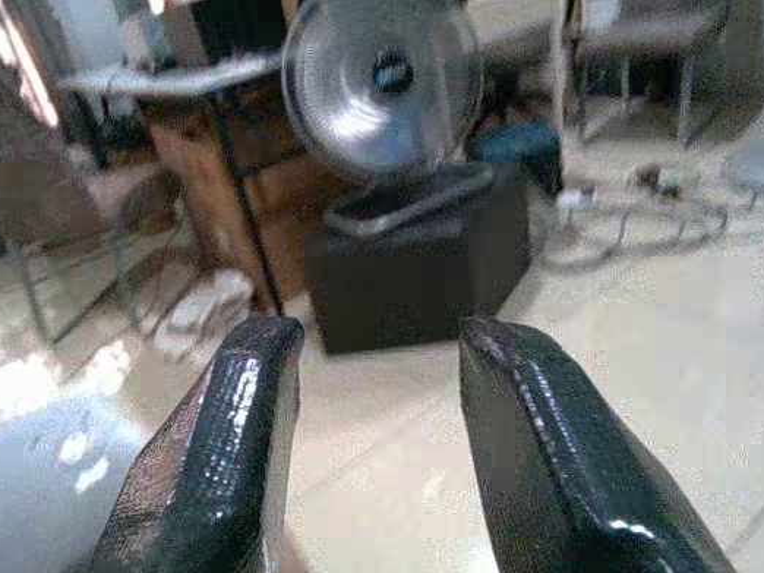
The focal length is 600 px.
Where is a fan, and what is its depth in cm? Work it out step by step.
Position in the image: (381, 60)
Opposite edges: (293, 123), (480, 61)
Apparent span = sqrt((480 - 293)^2 + (123 - 61)^2) = 197 px
Physical span: about 41.1 cm
Distance = focal length * physical span / apparent span = 600 * 41.1 / 197 = 125.2 cm
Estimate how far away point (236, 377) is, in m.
0.070
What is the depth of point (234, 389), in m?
0.068
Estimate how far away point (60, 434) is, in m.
0.585
